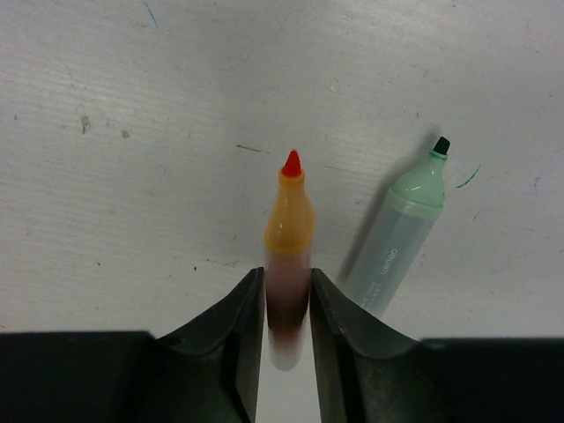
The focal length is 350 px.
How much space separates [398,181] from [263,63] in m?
0.069

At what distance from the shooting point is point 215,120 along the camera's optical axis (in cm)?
13.1

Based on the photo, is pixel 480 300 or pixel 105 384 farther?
pixel 480 300

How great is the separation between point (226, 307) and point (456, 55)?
4.53 inches

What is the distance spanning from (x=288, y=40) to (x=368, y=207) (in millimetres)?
74

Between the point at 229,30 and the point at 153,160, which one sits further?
the point at 153,160

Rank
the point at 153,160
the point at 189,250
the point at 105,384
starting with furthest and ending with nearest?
the point at 189,250
the point at 153,160
the point at 105,384

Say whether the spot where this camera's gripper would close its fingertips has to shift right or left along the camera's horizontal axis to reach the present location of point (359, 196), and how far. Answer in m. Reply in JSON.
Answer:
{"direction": "right", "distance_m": 0.032}

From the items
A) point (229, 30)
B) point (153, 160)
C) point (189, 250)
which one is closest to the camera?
point (229, 30)

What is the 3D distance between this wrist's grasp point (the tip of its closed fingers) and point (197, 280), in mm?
50

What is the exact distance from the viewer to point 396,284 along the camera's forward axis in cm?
15.6

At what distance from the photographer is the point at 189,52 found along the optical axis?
11.9 cm

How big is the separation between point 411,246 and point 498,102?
64mm

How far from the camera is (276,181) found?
0.144 m

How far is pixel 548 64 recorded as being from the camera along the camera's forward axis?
4.84 inches

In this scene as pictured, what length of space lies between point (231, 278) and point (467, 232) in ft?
0.371

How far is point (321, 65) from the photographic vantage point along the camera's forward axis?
4.81 inches

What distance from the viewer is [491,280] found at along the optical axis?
0.173 metres

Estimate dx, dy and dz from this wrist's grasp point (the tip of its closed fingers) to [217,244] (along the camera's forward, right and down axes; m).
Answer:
(0.010, -0.032, -0.005)

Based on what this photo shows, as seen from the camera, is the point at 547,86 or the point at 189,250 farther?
the point at 189,250

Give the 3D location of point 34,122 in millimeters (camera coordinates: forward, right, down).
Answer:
(130, -97, -36)

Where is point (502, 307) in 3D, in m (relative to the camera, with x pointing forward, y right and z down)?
(0.183, 0.114, 0.048)

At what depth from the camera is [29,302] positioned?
0.176 metres

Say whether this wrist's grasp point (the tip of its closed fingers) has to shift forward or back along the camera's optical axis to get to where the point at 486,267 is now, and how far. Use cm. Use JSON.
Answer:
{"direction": "forward", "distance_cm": 1.9}

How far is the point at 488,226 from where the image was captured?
0.515ft

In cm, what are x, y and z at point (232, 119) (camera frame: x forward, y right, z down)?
(13.1, -2.1, -3.7)

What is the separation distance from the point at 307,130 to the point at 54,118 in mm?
96
